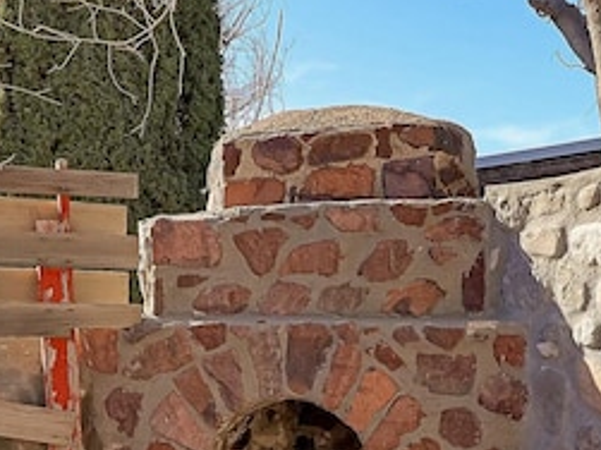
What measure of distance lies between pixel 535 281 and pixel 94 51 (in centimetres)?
532

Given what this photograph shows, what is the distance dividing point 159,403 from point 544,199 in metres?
1.93

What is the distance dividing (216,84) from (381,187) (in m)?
4.80

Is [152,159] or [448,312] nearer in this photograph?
[448,312]

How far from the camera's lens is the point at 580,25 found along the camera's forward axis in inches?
252

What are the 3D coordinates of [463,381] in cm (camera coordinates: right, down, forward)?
(67, 65, 365)

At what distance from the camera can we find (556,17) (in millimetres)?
6475

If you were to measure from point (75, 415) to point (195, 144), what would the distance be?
15.5 ft

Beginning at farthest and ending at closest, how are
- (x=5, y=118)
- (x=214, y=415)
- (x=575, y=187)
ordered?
(x=5, y=118)
(x=214, y=415)
(x=575, y=187)

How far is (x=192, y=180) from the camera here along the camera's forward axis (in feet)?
27.7

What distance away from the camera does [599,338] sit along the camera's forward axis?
10.3ft

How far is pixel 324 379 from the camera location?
384 cm

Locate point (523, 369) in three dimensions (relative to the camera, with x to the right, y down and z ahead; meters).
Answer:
(0.89, 0.58, 3.57)

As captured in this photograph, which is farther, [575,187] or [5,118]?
[5,118]

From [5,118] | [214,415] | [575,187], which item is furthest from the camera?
[5,118]

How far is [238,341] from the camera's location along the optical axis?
3.98 meters

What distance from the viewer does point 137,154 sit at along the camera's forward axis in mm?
7944

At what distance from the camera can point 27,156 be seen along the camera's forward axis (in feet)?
25.1

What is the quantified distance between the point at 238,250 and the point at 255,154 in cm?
53

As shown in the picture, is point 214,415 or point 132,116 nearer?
point 214,415

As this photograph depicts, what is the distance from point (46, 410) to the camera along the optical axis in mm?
3971

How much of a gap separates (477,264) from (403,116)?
1.02m

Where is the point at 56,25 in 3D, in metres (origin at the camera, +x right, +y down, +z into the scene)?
(-2.07, -1.68, 7.80)
